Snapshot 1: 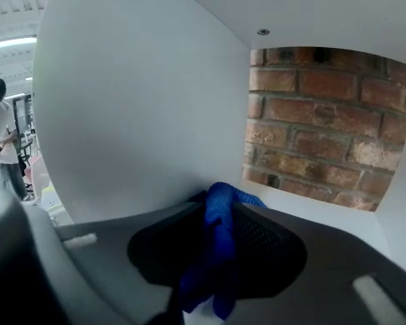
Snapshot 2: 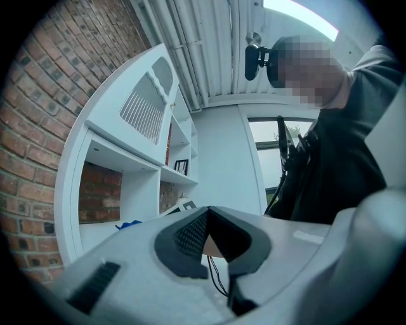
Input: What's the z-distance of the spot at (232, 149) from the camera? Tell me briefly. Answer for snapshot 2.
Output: 1419mm.
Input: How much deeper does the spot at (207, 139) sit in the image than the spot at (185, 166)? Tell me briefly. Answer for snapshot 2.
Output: The gap is 768mm.
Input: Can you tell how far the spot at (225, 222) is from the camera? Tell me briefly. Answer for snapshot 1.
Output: Estimated at 100mm.
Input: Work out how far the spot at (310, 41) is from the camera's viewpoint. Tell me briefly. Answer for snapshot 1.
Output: The camera is 78mm from the spot at (310, 41).
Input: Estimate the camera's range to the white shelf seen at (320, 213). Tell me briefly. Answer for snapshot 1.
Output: I'd estimate 137mm.
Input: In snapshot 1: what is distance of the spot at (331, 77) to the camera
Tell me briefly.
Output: The spot at (331, 77) sits about 126mm away.
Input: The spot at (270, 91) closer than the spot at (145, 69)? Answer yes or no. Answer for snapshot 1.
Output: No.
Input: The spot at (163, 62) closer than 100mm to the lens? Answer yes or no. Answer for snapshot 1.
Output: Yes.
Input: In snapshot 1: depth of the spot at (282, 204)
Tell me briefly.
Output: It's 166mm away.
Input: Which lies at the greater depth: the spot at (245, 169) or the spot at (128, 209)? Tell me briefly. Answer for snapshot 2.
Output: The spot at (245, 169).
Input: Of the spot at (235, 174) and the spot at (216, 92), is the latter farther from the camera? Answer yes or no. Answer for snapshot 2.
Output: Yes.
